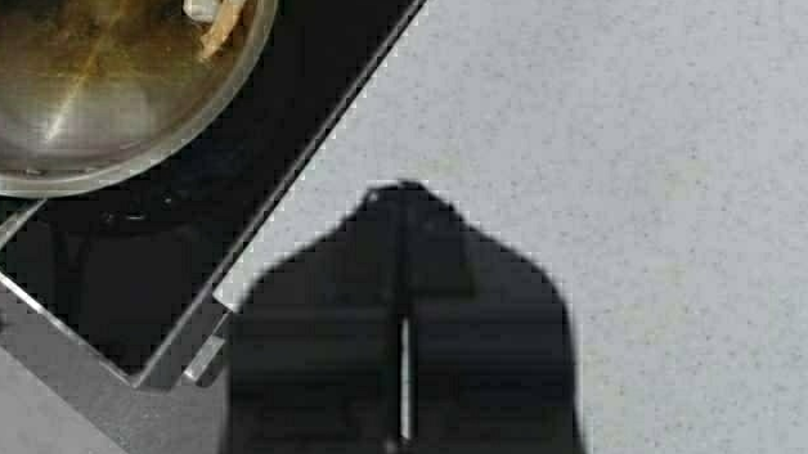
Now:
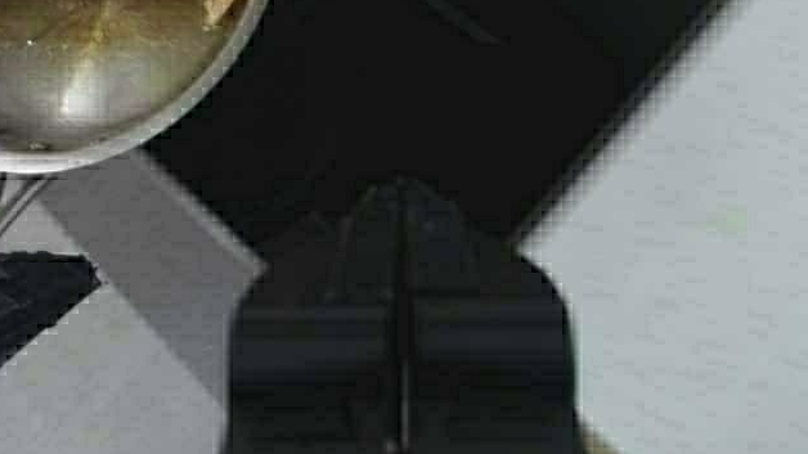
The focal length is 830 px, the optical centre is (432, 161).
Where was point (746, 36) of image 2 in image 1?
out of view
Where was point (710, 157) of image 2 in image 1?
[454, 103]
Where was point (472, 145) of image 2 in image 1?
[230, 123]
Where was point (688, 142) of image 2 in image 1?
[432, 91]
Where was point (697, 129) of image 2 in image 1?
[440, 77]
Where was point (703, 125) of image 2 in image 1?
[444, 73]
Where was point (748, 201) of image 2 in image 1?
[492, 140]
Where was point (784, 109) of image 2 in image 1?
[520, 48]
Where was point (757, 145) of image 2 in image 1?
[496, 86]
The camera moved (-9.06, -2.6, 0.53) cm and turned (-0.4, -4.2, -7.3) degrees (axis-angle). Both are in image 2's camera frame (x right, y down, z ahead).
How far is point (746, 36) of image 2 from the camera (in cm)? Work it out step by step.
Match in image 1: out of view, so can't triangulate
Estimated depth ≈ 41.3 cm
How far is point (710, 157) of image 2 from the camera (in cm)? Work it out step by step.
Match in image 1: (454, 103)
Lens distortion: small
With the camera's turn undone = (454, 103) rotated by (0.4, 4.2, 7.3) degrees = (523, 104)
Shift in x = 523 - 710 = -187 px
Pixels from centre = 523 - 432 = 91 px
Depth = (focal length · move right - pixels from centre · move ahead) / shift = (830 · (-9.06) - 91 · 0.53) / (-187) = (-7519.8 - 48.23) / (-187) = -7568.03 / (-187) = 40.5 cm
